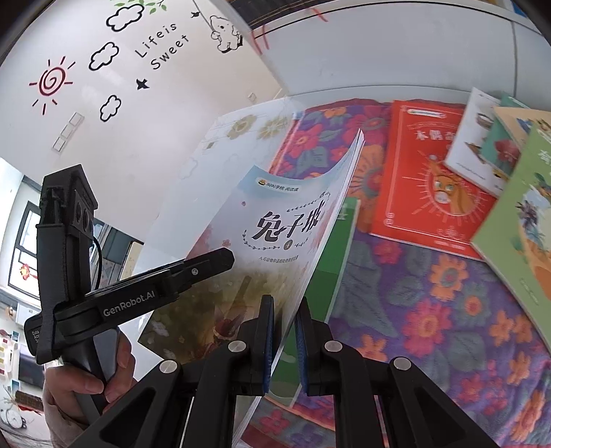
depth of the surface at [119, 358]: 4 inches
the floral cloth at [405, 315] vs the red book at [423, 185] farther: the red book
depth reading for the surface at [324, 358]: 3 inches
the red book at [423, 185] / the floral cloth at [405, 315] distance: 5 inches
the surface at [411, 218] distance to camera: 7 inches
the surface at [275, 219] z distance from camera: 7 inches
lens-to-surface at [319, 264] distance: 9 inches
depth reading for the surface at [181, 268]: 5 inches
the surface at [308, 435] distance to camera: 5 inches
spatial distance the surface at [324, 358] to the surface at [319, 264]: 6 inches
